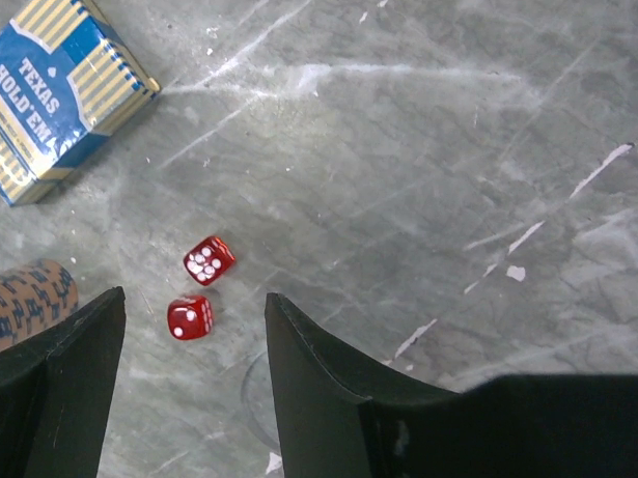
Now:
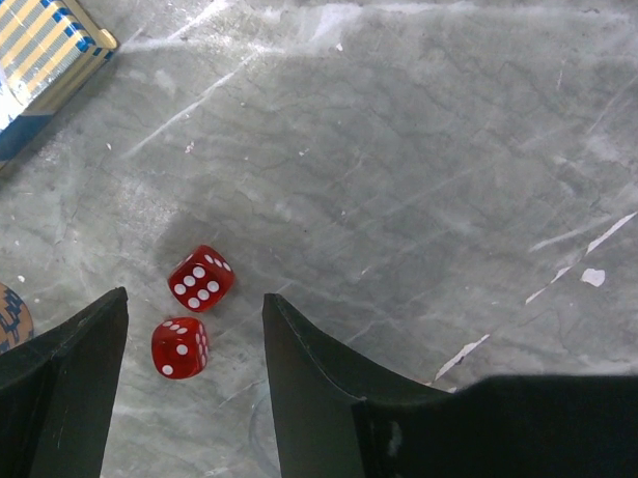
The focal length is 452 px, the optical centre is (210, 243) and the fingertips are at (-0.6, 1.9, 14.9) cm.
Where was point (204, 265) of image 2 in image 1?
[210, 248]
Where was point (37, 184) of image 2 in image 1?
[93, 186]
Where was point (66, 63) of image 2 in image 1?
[123, 98]
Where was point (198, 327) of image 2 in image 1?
[205, 301]
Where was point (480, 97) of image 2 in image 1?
[419, 131]
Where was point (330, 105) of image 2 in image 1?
[309, 134]
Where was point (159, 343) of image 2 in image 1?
[173, 312]
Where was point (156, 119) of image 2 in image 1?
[183, 141]
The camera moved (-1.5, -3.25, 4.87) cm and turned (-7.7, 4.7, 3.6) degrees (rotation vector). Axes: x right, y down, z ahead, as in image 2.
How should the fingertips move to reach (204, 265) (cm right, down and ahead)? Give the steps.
Match in image 1: (210, 248)
Lens distortion: small
Without the rotation = (210, 248) rotated by (7.7, -4.7, -3.6) degrees = (171, 188)
Parallax in y = 188 − 265 = -77 px
Pixels from centre = 188 − 243 = -55 px
Depth = (focal length × move down − pixels from centre × move ahead) ÷ parallax = (452 × (-3.25) − (-55) × 4.87) ÷ (-77) = (-1469 − (-267.85)) ÷ (-77) = -1201.15 ÷ (-77) = 15.6 cm
Right of the camera = (x − centre x) × depth ÷ focal length = (204 − 210) × 15.6 ÷ 452 = -0.2 cm
Down from the camera = (y − centre y) × depth ÷ focal length = (265 − 243) × 15.6 ÷ 452 = 0.8 cm
From the fingertips = (right, down, depth) − fingertips = (-0.2, 0.8, 15.6) − (-0.6, 1.9, 14.9) = (0.4, -1.1, 0.7) cm
Would closing now pinch that exact spot? maybe
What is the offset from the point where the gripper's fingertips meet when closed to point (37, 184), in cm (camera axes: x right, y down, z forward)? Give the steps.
Match in image 1: (93, 186)
Lens distortion: small
Without the rotation = (93, 186) rotated by (7.7, -4.7, -3.6) degrees = (43, 130)
Parallax in y = 130 − 184 = -54 px
Pixels from centre = 130 − 243 = -113 px
Depth = (focal length × move down − pixels from centre × move ahead) ÷ parallax = (452 × (-3.25) − (-113) × 4.87) ÷ (-54) = (-1469 − (-550.31)) ÷ (-54) = -918.69 ÷ (-54) = 17.0 cm
Right of the camera = (x − centre x) × depth ÷ focal length = (37 − 210) × 17.0 ÷ 452 = -6.5 cm
Down from the camera = (y − centre y) × depth ÷ focal length = (184 − 243) × 17.0 ÷ 452 = -2.2 cm
From the fingertips = (right, down, depth) − fingertips = (-6.5, -2.2, 17.0) − (-0.6, 1.9, 14.9) = (-5.9, -4.1, 2.1) cm
Would closing now pinch that exact spot? no
